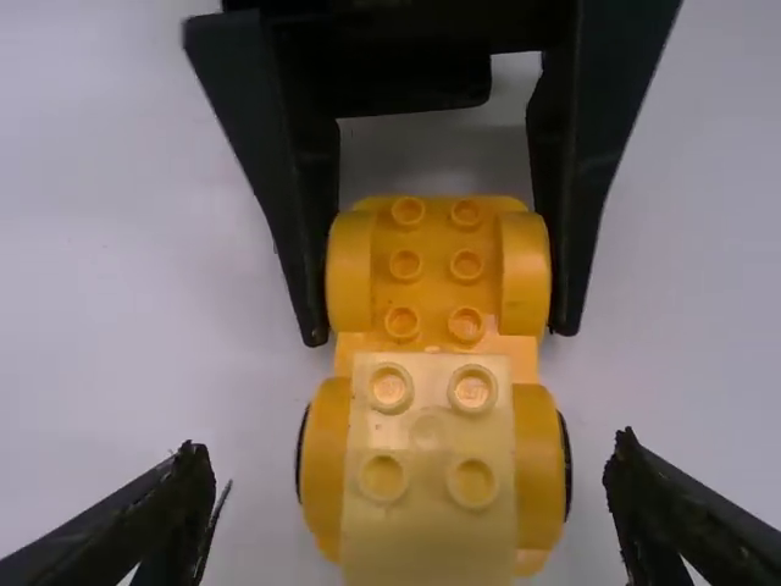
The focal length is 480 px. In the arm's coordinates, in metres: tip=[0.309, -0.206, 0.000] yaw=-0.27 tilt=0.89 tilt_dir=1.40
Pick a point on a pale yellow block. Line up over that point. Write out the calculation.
Pale yellow block: pixel (431, 470)
Going straight down, the gripper lands at: (403, 470)
Gap right in the image ≈ 0.005 m
Gap up in the image ≈ 0.000 m
Image right, in the arm's axes = (cos(yaw), sin(yaw)) = (cos(-0.27), sin(-0.27)) = (0.964, -0.267)
Image up, in the arm's axes = (-sin(yaw), cos(yaw)) = (0.267, 0.964)
Move = gap right × image right + gap up × image up = 0.005 × (0.964, -0.267) + 0.000 × (0.267, 0.964) = (0.005, -0.001) m
Target = tip + move = (0.309, -0.206) + (0.005, -0.001) = (0.314, -0.207) m
Distance to move = √(0.005² + (-0.001)²) = 0.005 m
Lined up before the move (within 0.02 m)? 0.005 < 0.02, so yes
